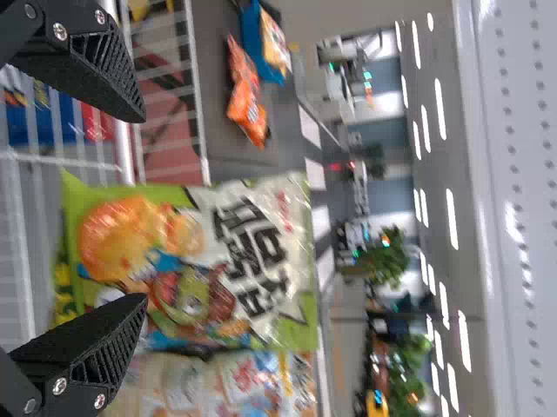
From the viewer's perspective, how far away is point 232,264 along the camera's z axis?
0.28 metres

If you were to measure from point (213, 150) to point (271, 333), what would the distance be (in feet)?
2.66

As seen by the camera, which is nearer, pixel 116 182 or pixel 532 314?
pixel 532 314

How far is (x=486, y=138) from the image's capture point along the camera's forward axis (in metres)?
0.28

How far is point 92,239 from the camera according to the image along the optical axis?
269mm

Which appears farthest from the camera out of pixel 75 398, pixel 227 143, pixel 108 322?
pixel 227 143

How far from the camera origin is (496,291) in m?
0.28

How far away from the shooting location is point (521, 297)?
278 millimetres

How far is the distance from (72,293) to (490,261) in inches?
13.08

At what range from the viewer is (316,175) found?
6.75 meters

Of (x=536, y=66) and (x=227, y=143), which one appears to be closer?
(x=536, y=66)

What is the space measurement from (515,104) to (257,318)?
0.886 feet

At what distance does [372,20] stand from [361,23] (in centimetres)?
5.8

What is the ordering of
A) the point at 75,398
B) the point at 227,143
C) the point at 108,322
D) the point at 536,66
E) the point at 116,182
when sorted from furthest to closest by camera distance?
the point at 227,143 → the point at 116,182 → the point at 536,66 → the point at 108,322 → the point at 75,398

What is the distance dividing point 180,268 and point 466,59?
291 mm

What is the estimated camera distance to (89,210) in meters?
0.28

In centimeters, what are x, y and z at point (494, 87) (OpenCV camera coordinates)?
(17.3, -9.8, 27.7)

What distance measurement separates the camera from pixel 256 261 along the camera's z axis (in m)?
0.29

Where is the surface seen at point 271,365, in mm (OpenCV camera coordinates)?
(-9, 136, 292)

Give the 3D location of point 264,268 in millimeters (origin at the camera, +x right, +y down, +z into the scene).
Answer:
(-15, 52, 290)

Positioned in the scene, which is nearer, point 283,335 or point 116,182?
point 283,335

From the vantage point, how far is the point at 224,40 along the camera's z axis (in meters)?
1.12

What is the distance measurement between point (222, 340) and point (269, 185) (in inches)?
5.76
